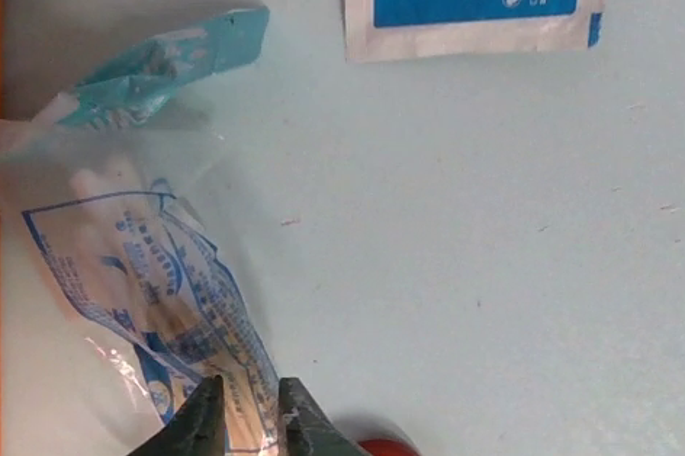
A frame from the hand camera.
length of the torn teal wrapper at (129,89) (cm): 5.1
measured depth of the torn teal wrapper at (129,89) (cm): 13.4
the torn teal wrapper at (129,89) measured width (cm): 1.3
